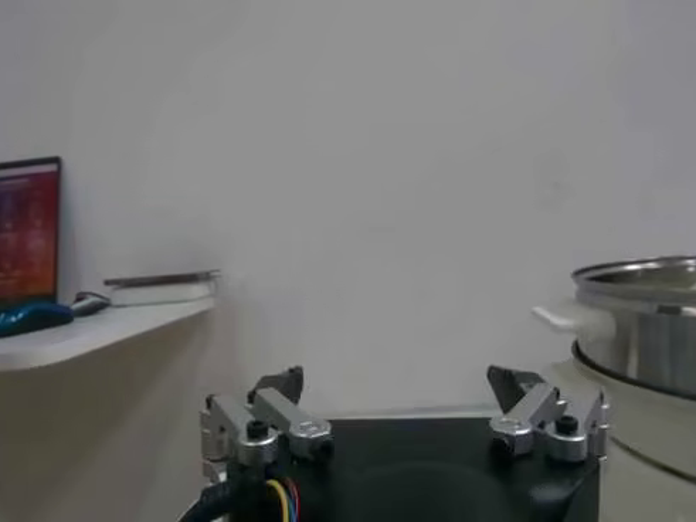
Q1. Find the depth of the spot at pixel (676, 148). Answer in m.
A1. ~0.638 m.

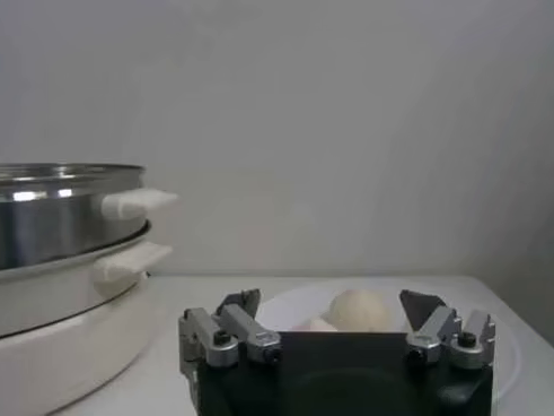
Q2. Find the depth of the spot at pixel (530, 81). Answer in m.
A2. ~0.582 m.

